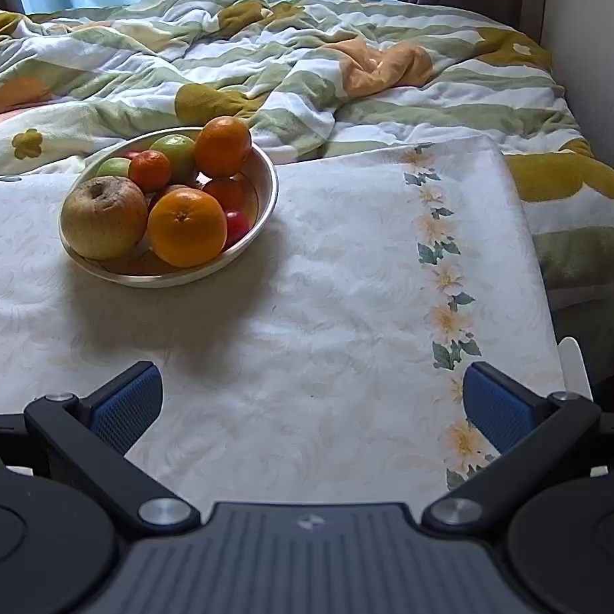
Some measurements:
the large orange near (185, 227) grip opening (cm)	5.8
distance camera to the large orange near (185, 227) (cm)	33.5
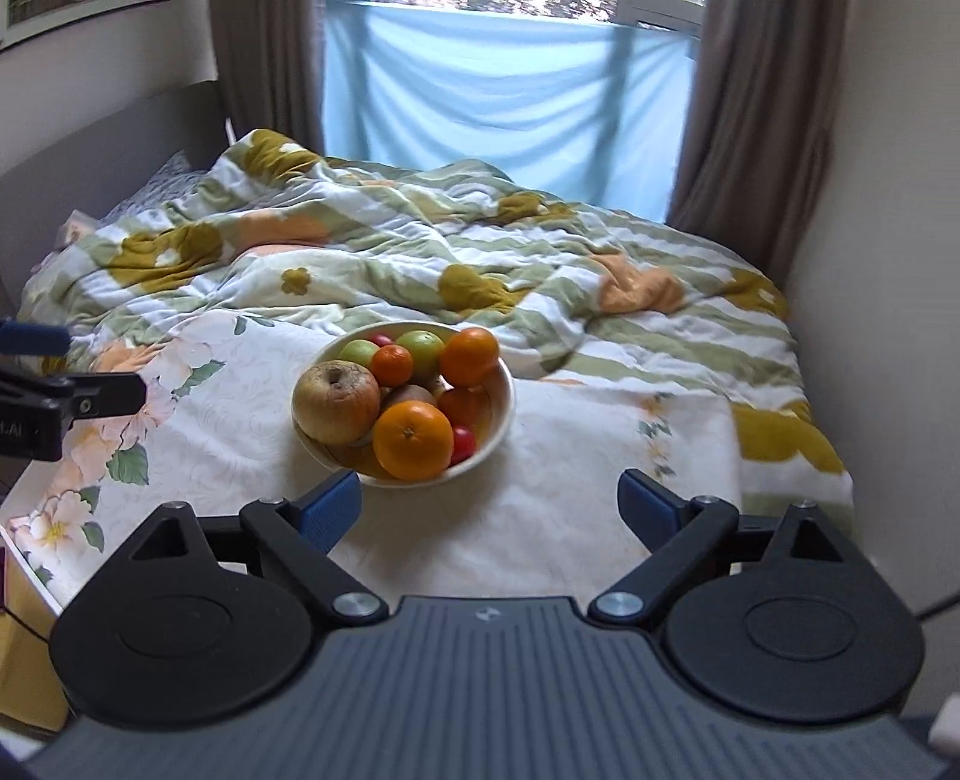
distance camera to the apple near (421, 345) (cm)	39.9
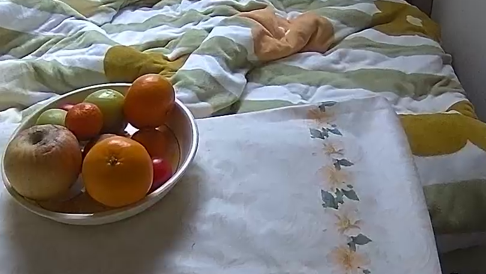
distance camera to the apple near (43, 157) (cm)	35.0
